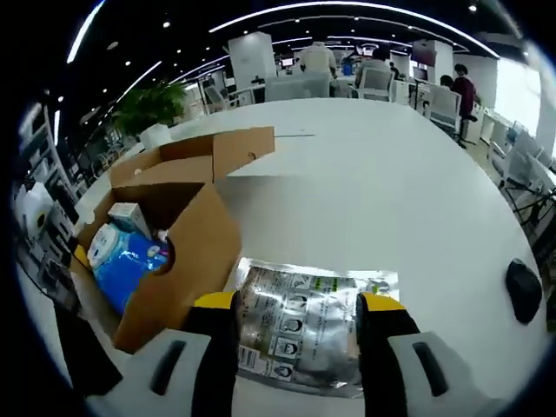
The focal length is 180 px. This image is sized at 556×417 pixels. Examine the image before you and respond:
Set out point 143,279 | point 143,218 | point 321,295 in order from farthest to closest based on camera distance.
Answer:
1. point 143,218
2. point 321,295
3. point 143,279

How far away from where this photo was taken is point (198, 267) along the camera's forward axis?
13.1cm

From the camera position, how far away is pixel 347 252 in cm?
18.3

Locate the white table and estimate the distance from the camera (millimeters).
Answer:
(390, 191), 241 millimeters

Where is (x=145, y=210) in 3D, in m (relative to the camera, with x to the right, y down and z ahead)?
(-0.214, -0.003, 0.207)

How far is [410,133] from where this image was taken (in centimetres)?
40.4

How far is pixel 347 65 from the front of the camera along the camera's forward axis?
3093mm

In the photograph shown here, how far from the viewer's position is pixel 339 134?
417mm

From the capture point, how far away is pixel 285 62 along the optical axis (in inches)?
161.08

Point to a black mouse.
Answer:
(524, 291)

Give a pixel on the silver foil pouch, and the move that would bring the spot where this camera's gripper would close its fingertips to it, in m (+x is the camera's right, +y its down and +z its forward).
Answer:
(304, 321), offset (0.000, 0.038, 0.008)

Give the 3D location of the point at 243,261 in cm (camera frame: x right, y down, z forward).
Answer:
(-5.1, 5.4, 18.9)

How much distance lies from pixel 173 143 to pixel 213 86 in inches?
97.14

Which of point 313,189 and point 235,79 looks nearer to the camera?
point 313,189

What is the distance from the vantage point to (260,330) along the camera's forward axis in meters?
0.13

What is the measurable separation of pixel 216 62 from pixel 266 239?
620.5cm

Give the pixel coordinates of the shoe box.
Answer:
(165, 226)

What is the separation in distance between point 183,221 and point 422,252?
0.23 m

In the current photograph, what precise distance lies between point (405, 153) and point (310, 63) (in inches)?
92.77

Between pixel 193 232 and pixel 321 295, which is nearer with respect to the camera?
pixel 193 232

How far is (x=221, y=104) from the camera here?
2.24 metres
